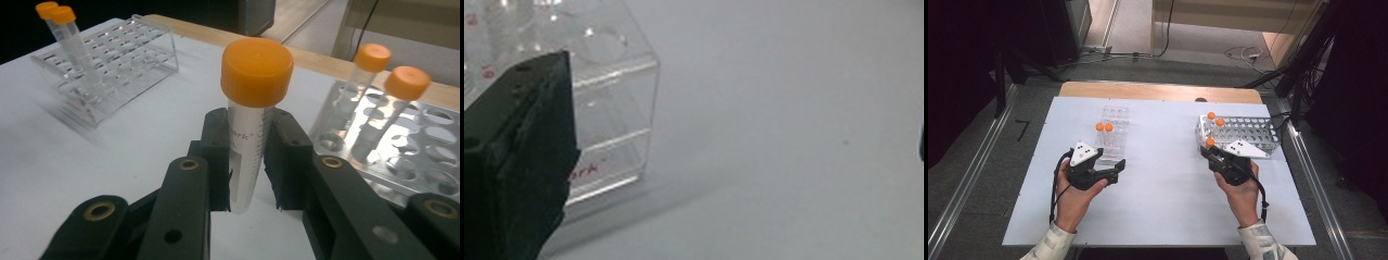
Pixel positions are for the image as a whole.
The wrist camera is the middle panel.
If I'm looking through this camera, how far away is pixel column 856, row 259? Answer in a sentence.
I'd say 21.1 cm.
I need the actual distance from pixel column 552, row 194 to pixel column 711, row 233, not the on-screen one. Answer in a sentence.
That's roughly 13.0 cm.
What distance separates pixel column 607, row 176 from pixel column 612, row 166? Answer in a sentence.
That's roughly 0.7 cm.
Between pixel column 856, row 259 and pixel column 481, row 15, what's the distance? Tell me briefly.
17.1 cm or so.
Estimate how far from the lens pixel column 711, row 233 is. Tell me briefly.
Estimated at 20.8 cm.
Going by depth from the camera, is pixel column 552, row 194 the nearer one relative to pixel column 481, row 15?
Yes
